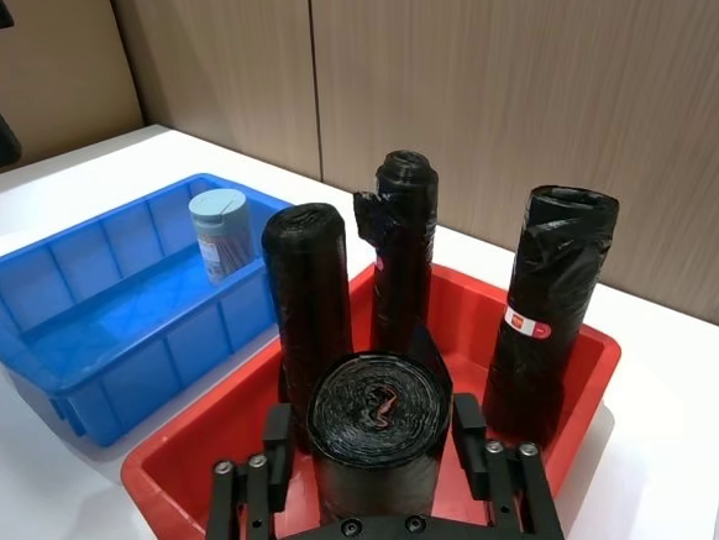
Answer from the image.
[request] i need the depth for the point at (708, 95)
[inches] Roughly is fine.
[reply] Approx. 13 in
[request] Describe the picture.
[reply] A gripper reaches around one of four black plastic rolls in a red bin, next to a blue bin holding a small lidded container on a white table.
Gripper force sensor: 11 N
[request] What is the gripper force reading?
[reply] 11 N
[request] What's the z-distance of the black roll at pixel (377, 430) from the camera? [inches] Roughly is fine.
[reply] Approx. 6 in
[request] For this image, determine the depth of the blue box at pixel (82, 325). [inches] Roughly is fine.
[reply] Approx. 16 in
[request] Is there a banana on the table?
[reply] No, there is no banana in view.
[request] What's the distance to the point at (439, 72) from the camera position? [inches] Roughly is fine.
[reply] Approx. 18 in
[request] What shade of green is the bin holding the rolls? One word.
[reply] Red
